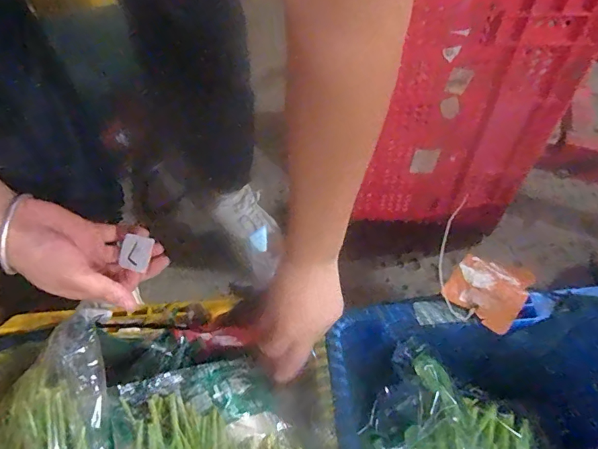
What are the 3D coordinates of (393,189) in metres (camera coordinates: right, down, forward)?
(0.173, -0.065, 0.782)

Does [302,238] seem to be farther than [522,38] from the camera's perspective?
No

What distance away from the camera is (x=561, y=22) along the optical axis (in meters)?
0.483

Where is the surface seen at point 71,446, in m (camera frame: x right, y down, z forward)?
(-0.201, 0.195, 0.375)

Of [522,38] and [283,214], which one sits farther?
[522,38]

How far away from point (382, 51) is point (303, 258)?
7.64 inches

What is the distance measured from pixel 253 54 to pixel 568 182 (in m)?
0.912

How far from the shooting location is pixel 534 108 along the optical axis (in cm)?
61.0

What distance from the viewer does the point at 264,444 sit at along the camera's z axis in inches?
16.33

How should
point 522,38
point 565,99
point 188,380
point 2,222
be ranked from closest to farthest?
point 2,222 < point 188,380 < point 522,38 < point 565,99

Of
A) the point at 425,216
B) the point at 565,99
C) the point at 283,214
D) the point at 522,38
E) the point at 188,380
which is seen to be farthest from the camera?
the point at 425,216

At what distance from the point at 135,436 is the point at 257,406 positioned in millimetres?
117

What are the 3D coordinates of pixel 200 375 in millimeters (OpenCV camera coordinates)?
(-105, 161, 455)

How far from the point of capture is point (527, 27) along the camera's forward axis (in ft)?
1.609

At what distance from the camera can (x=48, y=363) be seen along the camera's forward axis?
42.9cm

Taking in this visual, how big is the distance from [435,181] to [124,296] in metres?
0.571

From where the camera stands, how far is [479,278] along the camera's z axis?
49.0 centimetres

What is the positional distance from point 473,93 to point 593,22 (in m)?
0.147

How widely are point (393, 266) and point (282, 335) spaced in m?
0.508

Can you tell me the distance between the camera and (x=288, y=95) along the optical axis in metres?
0.311

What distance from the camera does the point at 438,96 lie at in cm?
59.7

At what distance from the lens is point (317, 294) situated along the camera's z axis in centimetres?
39.1

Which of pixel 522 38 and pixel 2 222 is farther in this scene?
pixel 522 38
